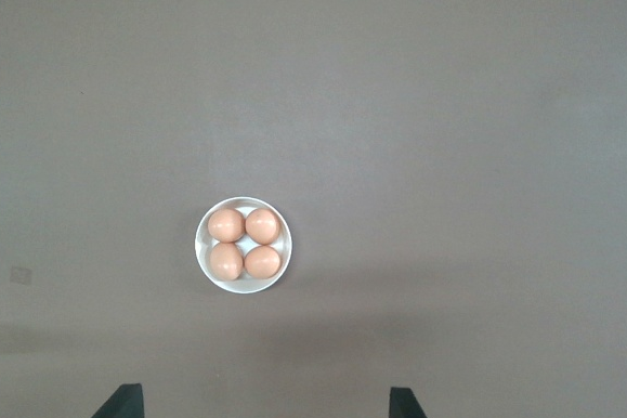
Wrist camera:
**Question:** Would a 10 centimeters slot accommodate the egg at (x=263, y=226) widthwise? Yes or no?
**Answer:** yes

